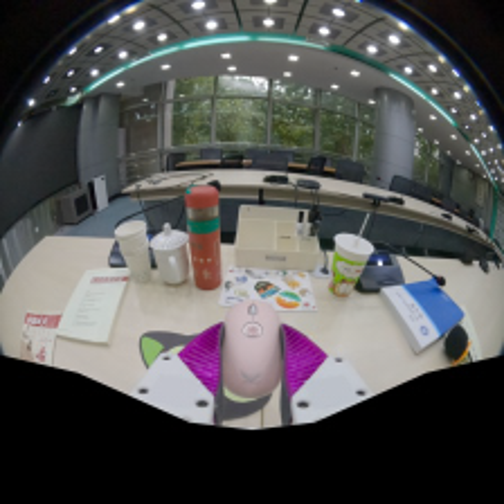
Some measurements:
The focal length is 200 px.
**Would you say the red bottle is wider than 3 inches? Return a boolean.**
false

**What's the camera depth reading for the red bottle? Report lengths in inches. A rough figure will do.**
about 13 inches

